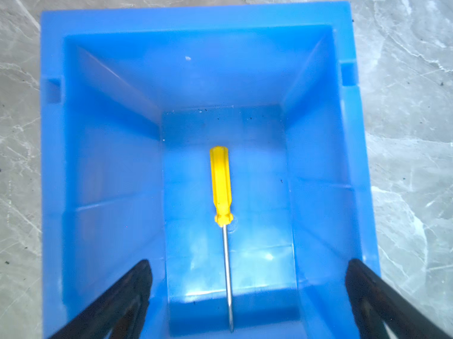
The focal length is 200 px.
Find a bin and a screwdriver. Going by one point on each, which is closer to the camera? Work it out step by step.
Bin: pixel (208, 72), depth ~ 14.2 cm
Screwdriver: pixel (218, 153), depth ~ 19.2 cm
Comparison: 14.2 < 19.2
Answer: bin
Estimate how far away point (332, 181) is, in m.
0.125
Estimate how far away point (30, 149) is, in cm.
19.8
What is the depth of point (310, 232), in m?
0.163
